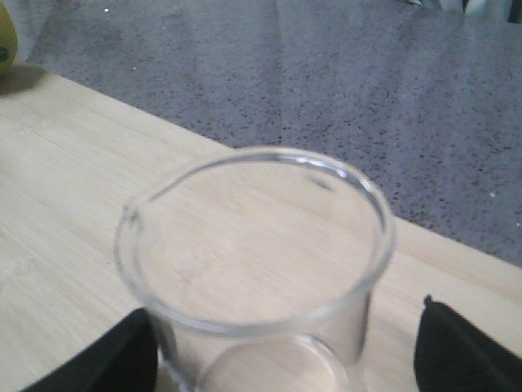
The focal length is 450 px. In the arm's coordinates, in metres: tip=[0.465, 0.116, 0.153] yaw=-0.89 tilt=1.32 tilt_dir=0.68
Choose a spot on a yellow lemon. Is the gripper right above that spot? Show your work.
Yellow lemon: pixel (4, 30)
Where the gripper would land: (297, 368)
Gap right in the picture ≈ -0.161 m
Gap up in the picture ≈ 0.201 m
Picture right, in the arm's axes = (cos(yaw), sin(yaw)) = (cos(-0.89), sin(-0.89)) = (0.629, -0.777)
Picture up, in the arm's axes = (-sin(yaw), cos(yaw)) = (0.777, 0.629)
Move = gap right × picture right + gap up × picture up = -0.161 × (0.629, -0.777) + 0.201 × (0.777, 0.629) = (0.055, 0.252) m
New position = tip + move = (0.465, 0.116) + (0.055, 0.252) = (0.520, 0.368) m
Length of the move = √(0.055² + 0.252²) = 0.258 m
Lined up (within 0.02 m)? 0.258 ≥ 0.02, so no
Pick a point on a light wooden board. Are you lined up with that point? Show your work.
Light wooden board: pixel (73, 151)
Where the gripper would land: (297, 368)
Gap right in the picture ≈ -0.103 m
Gap up in the picture ≈ 0.121 m
Picture right, in the arm's axes = (cos(yaw), sin(yaw)) = (cos(-0.89), sin(-0.89)) = (0.629, -0.777)
Picture up, in the arm's axes = (-sin(yaw), cos(yaw)) = (0.777, 0.629)
Move = gap right × picture right + gap up × picture up = -0.103 × (0.629, -0.777) + 0.121 × (0.777, 0.629) = (0.029, 0.156) m
New position = tip + move = (0.465, 0.116) + (0.029, 0.156) = (0.494, 0.272) m
Length of the move = √(0.029² + 0.156²) = 0.159 m
Lined up (within 0.02 m)? 0.159 ≥ 0.02, so no
